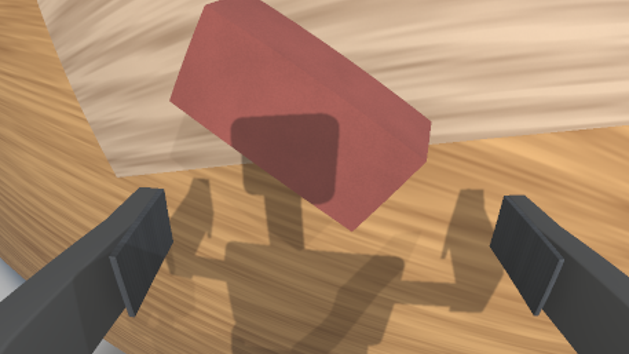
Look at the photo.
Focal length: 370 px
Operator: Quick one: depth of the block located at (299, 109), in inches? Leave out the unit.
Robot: 4.7
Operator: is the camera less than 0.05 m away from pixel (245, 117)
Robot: No.
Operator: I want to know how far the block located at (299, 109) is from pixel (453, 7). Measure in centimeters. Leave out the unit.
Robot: 6.3
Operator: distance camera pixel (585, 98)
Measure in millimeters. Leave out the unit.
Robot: 110
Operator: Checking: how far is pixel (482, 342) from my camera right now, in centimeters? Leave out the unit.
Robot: 20.4
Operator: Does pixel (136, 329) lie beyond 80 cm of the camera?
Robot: No.
